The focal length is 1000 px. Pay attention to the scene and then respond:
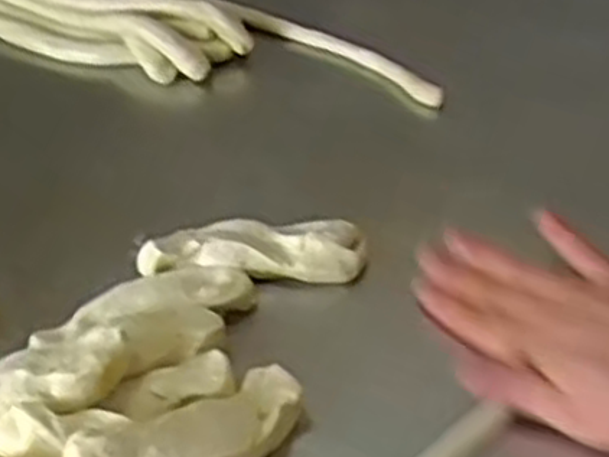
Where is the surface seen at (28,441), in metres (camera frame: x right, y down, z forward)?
(-0.148, 0.115, 0.529)

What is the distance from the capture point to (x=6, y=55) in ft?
2.803

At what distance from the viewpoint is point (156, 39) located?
803 mm

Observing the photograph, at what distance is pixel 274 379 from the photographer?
0.567 metres

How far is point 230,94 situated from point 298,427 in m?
0.335

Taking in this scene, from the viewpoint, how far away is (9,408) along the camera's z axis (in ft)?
1.768

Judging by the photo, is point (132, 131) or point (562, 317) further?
point (132, 131)

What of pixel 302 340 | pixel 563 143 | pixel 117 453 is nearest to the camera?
pixel 117 453

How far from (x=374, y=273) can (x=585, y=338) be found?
146mm

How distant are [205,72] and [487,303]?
320 millimetres

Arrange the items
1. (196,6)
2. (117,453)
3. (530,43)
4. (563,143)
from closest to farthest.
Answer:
(117,453)
(196,6)
(530,43)
(563,143)

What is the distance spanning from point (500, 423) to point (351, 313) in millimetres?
128

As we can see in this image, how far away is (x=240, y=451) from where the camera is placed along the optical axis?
1.726 feet

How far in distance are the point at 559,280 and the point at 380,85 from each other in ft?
0.845

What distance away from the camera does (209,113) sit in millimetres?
806

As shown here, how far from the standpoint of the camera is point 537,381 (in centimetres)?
54.4

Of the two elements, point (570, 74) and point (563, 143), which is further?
point (563, 143)

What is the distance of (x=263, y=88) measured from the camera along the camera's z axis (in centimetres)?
81.2

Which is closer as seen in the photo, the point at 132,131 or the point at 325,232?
the point at 325,232

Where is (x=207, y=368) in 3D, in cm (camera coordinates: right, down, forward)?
(-5.7, 8.2, 58.0)

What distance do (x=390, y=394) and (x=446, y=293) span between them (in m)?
0.071

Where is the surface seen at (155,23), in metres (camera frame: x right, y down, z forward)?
(-0.121, -0.165, 0.807)

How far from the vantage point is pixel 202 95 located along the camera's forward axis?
2.637 feet
